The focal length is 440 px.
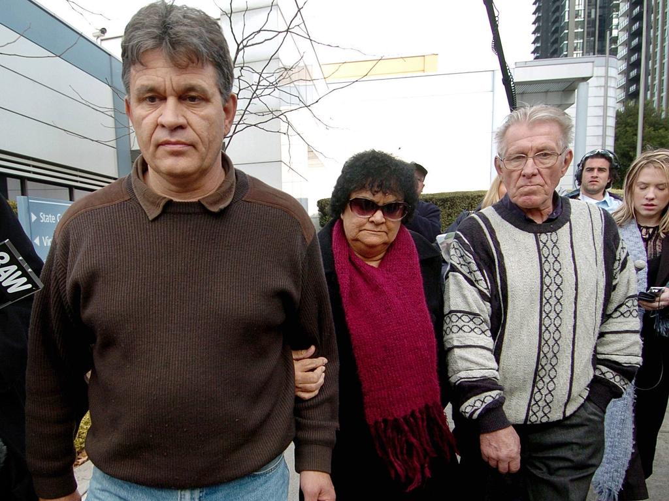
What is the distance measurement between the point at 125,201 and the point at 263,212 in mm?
367

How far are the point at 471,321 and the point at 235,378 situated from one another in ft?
2.95

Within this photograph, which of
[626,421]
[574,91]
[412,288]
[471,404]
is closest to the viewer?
[471,404]

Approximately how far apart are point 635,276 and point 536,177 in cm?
60

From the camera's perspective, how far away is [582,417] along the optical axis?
163cm

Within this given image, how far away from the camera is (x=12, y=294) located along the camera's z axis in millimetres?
1267

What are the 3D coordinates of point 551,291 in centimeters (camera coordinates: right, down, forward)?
(78, 15, 158)

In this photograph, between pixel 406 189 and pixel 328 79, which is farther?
pixel 328 79

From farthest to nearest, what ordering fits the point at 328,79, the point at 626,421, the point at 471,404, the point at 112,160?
the point at 328,79 > the point at 112,160 > the point at 626,421 > the point at 471,404

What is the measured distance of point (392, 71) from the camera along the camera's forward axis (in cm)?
2305

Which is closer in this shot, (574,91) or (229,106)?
(229,106)

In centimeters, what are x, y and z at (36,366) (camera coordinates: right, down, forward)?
(-80, 31, 118)

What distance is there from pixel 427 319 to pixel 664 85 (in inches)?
2639

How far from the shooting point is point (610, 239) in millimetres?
1702

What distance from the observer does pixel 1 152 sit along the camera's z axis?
21.3 feet

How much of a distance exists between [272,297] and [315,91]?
1073 cm

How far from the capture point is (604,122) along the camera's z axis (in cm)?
1127

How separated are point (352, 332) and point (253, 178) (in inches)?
29.2

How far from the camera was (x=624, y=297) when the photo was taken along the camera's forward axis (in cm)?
172

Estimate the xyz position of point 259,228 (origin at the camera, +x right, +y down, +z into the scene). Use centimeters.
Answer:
(-21, -6, 122)

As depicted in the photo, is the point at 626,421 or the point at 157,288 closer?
the point at 157,288

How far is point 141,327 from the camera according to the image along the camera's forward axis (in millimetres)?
1088

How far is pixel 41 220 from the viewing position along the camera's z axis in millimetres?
3320
